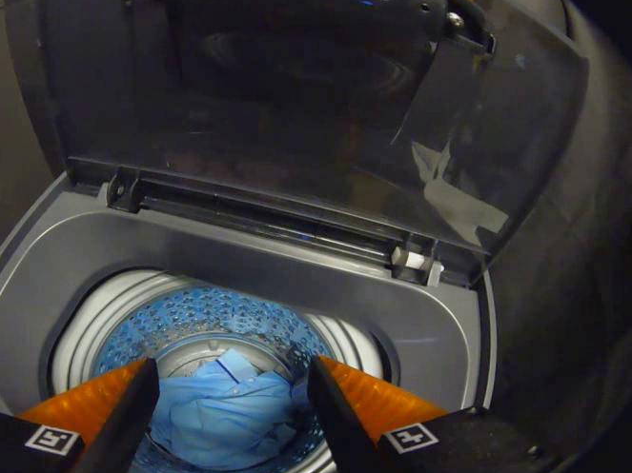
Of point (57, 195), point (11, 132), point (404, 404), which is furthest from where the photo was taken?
point (57, 195)

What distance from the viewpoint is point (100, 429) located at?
63 mm

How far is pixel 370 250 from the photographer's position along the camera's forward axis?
0.825 feet

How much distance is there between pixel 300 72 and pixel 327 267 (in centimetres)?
15.5

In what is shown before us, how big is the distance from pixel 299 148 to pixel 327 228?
0.08 meters

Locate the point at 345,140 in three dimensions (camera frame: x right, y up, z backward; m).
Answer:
(0.022, 0.073, -0.196)

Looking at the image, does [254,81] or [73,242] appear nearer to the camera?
[254,81]

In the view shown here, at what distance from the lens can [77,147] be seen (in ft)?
0.64

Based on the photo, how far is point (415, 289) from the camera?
229 millimetres

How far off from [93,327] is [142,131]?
0.19 metres

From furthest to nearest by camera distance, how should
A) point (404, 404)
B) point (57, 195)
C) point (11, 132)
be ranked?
point (57, 195)
point (11, 132)
point (404, 404)

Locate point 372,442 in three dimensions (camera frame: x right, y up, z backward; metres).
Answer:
(0.025, -0.076, -0.078)

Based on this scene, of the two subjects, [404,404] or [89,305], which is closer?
[404,404]

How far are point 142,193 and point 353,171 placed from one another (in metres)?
0.17

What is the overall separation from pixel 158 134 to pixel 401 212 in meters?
0.20

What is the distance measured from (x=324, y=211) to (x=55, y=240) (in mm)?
220

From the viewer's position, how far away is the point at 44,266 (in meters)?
0.17

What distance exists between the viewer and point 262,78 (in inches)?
6.46

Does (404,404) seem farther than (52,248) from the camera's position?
No

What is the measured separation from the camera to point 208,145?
0.666 feet

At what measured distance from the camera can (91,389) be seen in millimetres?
86

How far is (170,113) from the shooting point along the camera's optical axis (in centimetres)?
18.2

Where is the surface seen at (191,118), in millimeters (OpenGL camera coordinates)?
(-82, 96, -186)
